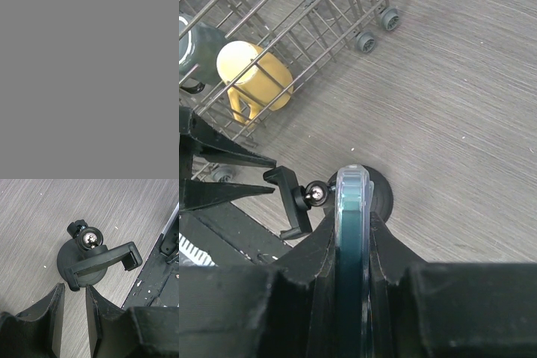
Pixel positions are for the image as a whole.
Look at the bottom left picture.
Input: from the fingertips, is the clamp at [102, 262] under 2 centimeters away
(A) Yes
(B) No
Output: (B)
